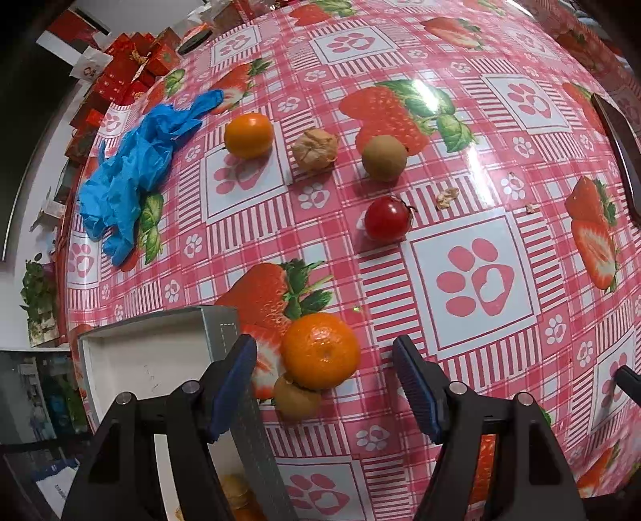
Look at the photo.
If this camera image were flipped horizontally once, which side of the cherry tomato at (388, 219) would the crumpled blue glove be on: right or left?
right
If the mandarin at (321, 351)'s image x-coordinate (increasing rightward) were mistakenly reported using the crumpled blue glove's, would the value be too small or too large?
too small
